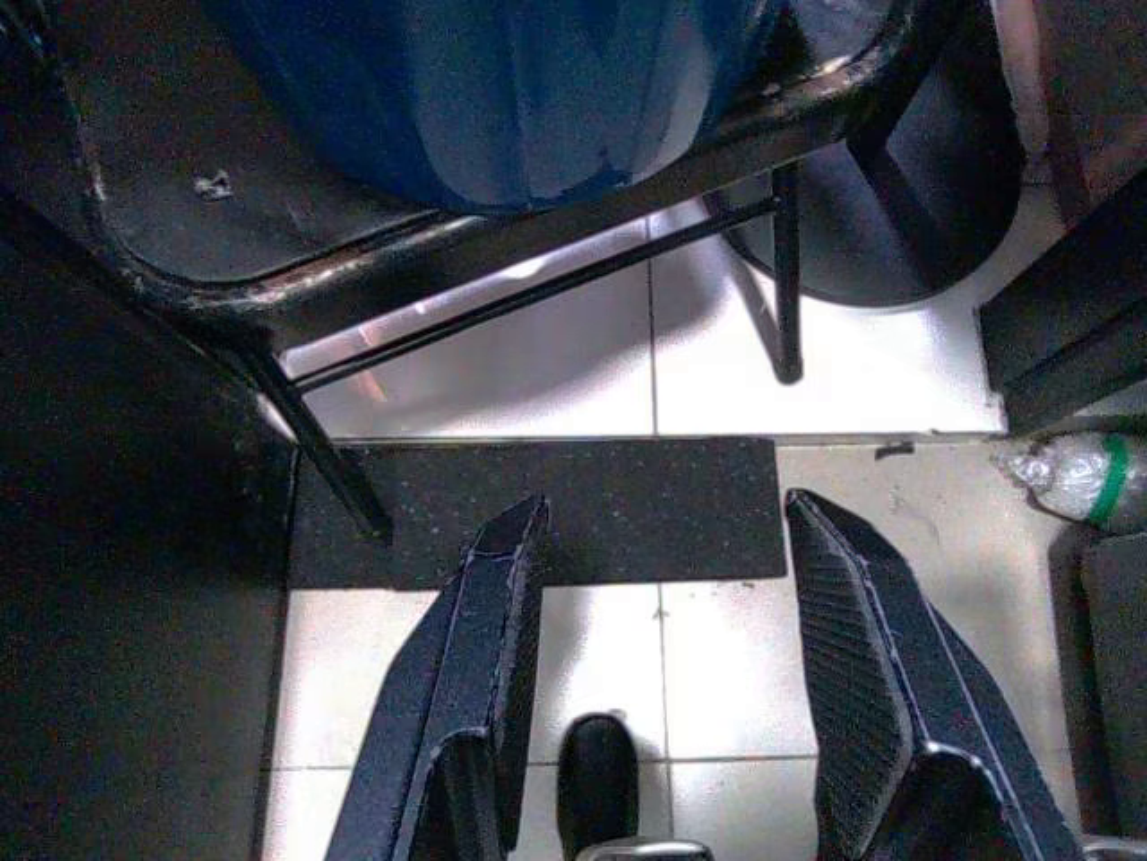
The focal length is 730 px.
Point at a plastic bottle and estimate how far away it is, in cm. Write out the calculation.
Position in the image: (1085, 476)
Endpoints: (1072, 434), (1072, 519)
Size in pixels = 519 − 434 = 85 px
Actual size ≈ 7.8 cm
Distance from the camera = focal length × actual size / size in pixels = 730 × 7.8 / 85 = 67.0 cm
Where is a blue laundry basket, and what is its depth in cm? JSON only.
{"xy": [468, 106], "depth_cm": 24.9}
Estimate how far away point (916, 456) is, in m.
0.710
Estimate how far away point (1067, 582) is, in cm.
67.5
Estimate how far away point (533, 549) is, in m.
0.097
